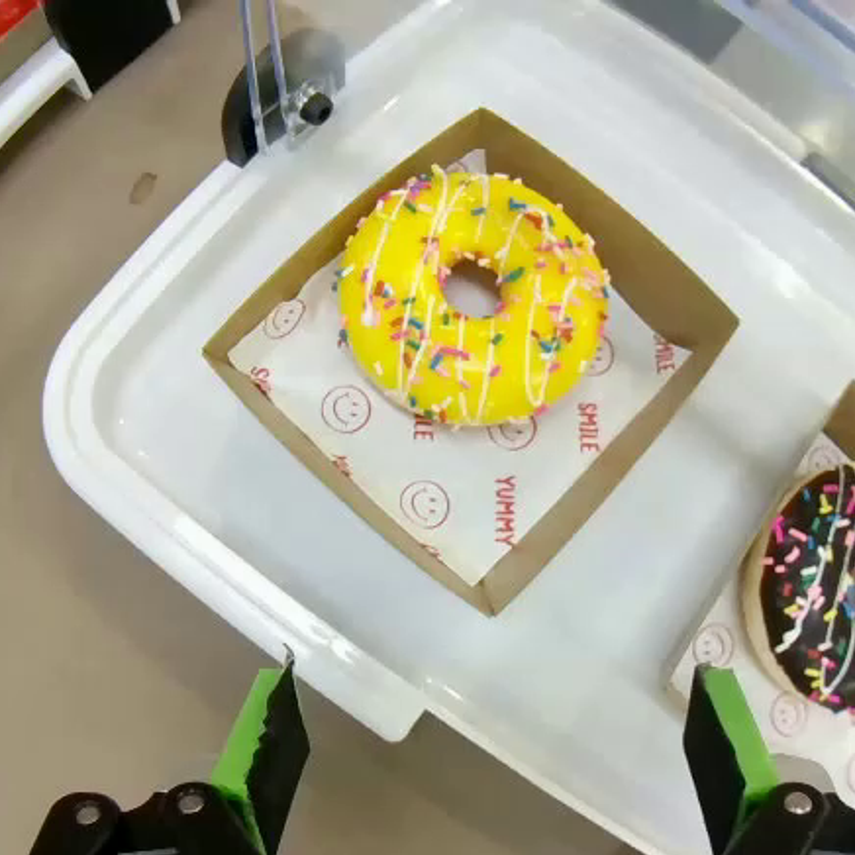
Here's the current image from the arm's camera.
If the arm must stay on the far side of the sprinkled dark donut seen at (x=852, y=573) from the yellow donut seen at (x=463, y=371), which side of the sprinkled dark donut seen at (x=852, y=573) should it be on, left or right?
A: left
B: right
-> B
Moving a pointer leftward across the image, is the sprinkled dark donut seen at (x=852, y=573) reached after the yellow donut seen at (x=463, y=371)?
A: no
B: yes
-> A
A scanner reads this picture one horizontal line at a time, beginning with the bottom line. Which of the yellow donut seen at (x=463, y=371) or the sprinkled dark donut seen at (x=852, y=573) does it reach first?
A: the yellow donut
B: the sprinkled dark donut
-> B
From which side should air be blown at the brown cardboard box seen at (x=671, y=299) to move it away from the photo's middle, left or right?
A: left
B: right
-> A
